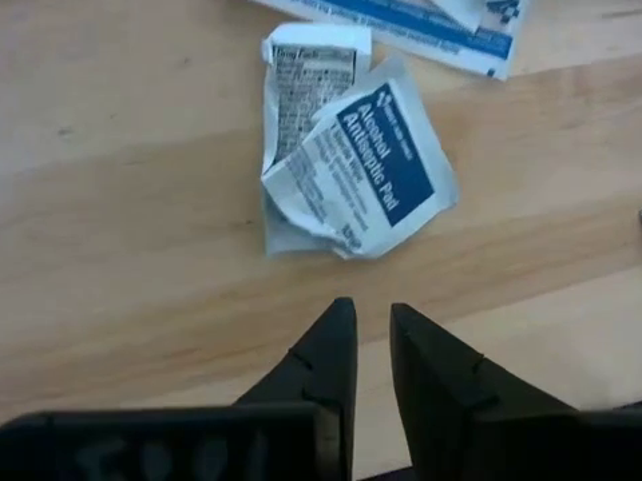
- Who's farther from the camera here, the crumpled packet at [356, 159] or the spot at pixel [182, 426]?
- The crumpled packet at [356, 159]
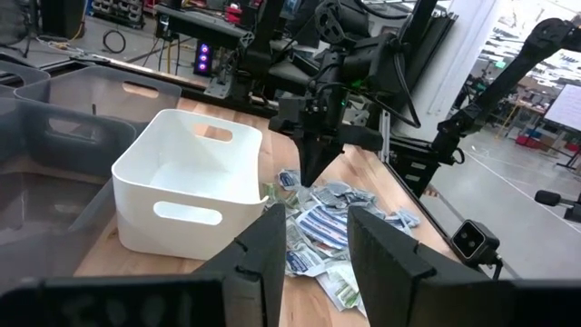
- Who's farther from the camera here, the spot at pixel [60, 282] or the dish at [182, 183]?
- The dish at [182, 183]
